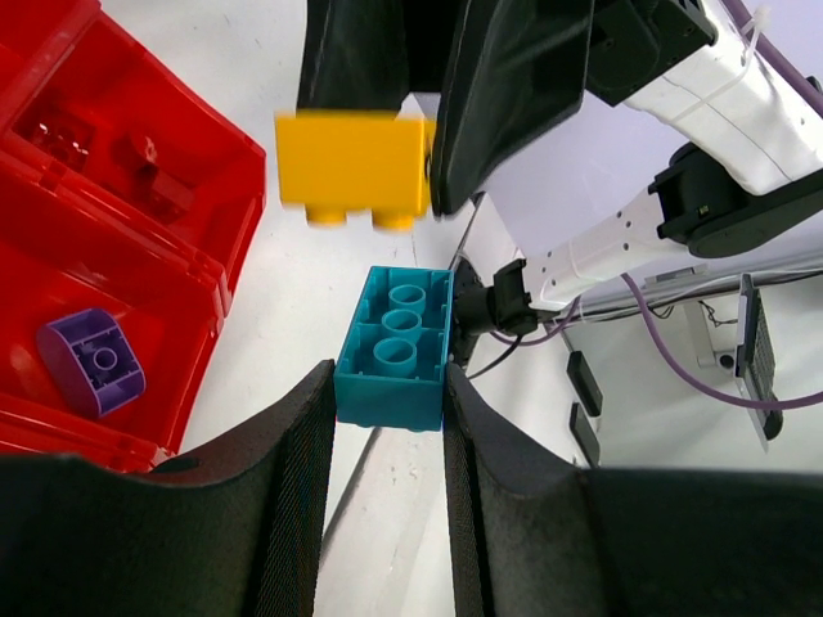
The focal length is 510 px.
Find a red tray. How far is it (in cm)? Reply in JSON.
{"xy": [149, 185], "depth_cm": 35.8}
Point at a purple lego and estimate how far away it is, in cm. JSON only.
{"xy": [84, 347], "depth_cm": 29.4}
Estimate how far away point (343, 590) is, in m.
0.459
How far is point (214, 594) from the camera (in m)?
0.061
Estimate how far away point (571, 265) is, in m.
0.560
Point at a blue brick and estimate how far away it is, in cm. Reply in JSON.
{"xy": [392, 360], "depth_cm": 14.9}
